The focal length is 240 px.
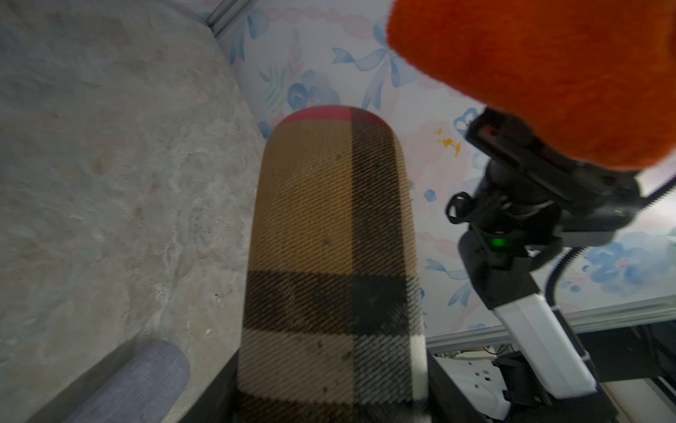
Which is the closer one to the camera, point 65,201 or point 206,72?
point 65,201

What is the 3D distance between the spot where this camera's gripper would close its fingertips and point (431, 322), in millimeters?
745

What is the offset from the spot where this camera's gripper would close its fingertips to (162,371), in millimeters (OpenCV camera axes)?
(-178, 101, 151)

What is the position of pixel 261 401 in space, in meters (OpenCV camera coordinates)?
(-0.021, 0.050, 0.067)

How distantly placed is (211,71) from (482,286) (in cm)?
64.8

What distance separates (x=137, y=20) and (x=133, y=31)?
30 millimetres

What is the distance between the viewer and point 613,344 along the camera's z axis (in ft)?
1.945

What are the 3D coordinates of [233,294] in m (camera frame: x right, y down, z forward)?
(-0.165, 0.122, 0.392)

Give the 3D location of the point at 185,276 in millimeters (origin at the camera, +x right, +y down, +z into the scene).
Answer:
(-207, 80, 331)

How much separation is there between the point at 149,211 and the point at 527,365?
0.556 metres

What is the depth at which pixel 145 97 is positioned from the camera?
0.372 m

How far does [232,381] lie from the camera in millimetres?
79

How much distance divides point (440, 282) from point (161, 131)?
2.366ft

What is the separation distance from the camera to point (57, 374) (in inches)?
8.18

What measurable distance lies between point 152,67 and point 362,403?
0.540 meters

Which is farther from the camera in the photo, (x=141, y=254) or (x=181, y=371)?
(x=141, y=254)

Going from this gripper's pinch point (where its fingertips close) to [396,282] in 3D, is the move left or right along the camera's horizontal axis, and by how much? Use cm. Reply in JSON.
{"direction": "right", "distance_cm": 2.1}

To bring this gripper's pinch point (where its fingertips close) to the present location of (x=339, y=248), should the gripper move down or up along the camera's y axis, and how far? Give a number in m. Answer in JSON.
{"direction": "up", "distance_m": 0.040}

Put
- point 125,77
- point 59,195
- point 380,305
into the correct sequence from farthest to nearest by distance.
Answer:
1. point 125,77
2. point 59,195
3. point 380,305

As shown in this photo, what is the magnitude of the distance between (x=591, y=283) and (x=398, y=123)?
0.567m

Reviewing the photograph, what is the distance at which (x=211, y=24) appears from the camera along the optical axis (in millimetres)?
606

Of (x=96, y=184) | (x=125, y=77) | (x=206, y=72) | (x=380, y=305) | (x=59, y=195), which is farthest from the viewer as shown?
(x=206, y=72)

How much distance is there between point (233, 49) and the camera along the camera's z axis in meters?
0.639

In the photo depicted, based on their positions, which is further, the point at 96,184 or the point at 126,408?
the point at 96,184

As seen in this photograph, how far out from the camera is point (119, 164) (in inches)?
12.04

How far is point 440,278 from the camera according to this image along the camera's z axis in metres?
0.674

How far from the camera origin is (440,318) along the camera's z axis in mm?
713
